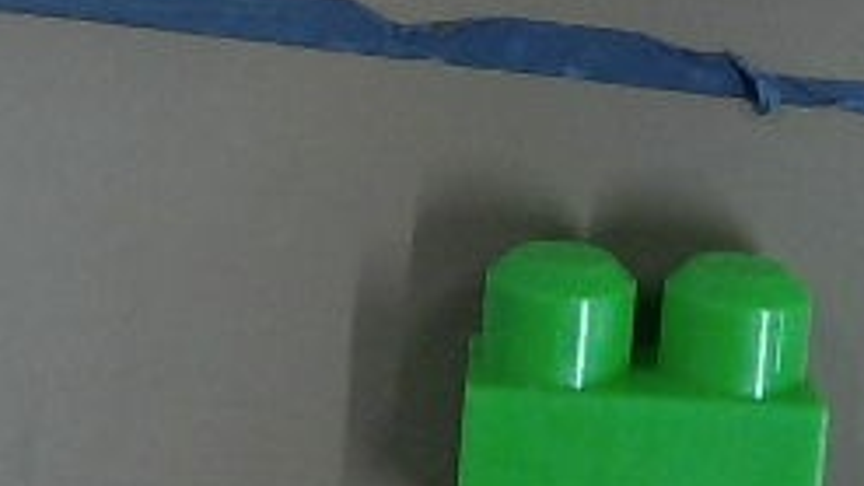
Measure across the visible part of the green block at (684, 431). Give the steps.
Actual size ≈ 6.1 cm
Endpoints: (466, 418), (822, 440)
Size in pixels = √((822 - 466)² + (440 - 418)²) = 357 px
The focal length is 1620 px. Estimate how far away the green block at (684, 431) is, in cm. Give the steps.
Distance from the camera = focal length × actual size / size in pixels = 1620 × 6.1 / 357 = 27.7 cm
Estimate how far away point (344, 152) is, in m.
0.299
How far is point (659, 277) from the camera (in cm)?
30.6
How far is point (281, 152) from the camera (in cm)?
29.8
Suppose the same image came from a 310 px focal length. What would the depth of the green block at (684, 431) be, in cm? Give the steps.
Distance from the camera = focal length × actual size / size in pixels = 310 × 6.1 / 357 = 5.3 cm
